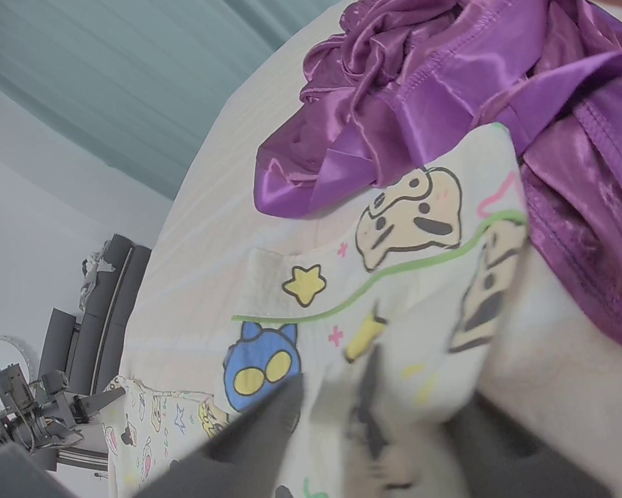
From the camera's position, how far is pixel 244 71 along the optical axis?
1183 mm

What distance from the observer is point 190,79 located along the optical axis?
4.047 feet

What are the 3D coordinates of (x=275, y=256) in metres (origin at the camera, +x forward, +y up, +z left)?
(0.132, -0.004, 0.018)

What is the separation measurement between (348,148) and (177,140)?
1889 millimetres

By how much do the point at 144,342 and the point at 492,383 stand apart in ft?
1.470

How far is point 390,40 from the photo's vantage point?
0.107m

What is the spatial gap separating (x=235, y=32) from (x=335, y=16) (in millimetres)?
794

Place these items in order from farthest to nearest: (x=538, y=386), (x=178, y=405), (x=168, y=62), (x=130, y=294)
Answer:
(x=130, y=294), (x=168, y=62), (x=178, y=405), (x=538, y=386)

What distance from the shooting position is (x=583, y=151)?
0.047 metres

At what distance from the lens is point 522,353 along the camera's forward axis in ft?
0.190

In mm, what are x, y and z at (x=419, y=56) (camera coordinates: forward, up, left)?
(97, 93, -48)

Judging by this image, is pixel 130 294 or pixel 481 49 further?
pixel 130 294

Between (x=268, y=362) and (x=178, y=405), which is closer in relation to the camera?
(x=268, y=362)

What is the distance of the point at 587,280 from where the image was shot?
0.048 m

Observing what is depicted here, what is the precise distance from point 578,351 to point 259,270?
127 millimetres

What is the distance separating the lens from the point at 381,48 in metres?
0.109

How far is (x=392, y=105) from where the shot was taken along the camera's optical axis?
111 mm

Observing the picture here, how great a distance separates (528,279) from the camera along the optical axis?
0.064m

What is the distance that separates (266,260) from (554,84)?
138mm

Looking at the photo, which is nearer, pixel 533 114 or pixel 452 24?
pixel 533 114

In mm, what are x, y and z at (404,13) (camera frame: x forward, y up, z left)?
(96, 122, -42)

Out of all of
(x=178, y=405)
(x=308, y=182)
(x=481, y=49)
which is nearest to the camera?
(x=481, y=49)

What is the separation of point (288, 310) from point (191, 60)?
156.4 cm
